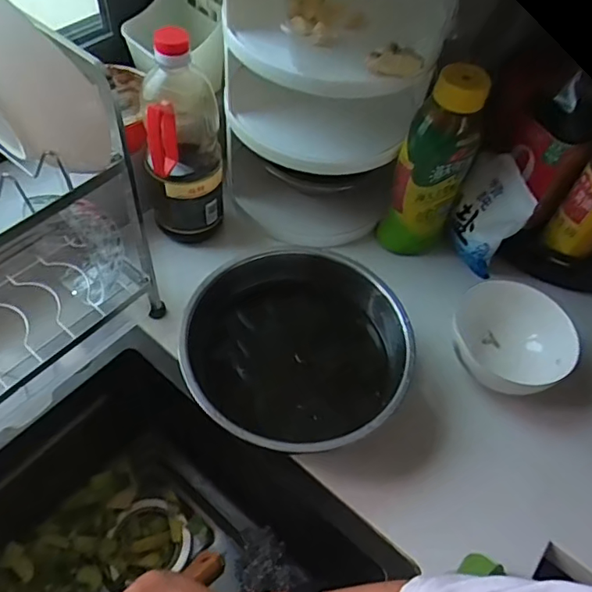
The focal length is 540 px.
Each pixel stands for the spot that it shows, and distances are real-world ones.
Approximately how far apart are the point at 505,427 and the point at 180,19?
629 mm

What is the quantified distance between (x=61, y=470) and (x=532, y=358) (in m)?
0.588

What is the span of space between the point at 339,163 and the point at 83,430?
0.472 metres

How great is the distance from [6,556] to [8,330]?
271 millimetres

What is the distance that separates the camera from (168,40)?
512 millimetres

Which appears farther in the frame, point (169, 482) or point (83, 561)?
point (169, 482)

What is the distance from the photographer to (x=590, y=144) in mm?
585

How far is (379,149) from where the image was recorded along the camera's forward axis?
0.616 metres

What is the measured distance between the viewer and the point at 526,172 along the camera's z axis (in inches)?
24.98

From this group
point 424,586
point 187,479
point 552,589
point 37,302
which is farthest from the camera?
point 187,479

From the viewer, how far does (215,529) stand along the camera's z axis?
2.251 ft

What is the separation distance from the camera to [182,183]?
61.2 cm

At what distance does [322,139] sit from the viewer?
0.631 m

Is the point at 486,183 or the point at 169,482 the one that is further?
the point at 169,482

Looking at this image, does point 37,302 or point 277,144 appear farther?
point 277,144

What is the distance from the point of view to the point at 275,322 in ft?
2.791

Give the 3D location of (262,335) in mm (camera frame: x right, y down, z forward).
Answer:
(-56, 65, 885)

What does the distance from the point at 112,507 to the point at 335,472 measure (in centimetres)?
31.4

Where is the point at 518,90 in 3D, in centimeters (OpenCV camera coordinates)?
(27.8, -25.5, 66.8)

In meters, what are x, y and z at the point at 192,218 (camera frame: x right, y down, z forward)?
(-0.125, -0.094, 0.649)

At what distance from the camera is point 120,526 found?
68.6cm

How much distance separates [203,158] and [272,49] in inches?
5.40

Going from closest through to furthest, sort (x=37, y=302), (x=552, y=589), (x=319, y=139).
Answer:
(x=552, y=589) < (x=37, y=302) < (x=319, y=139)
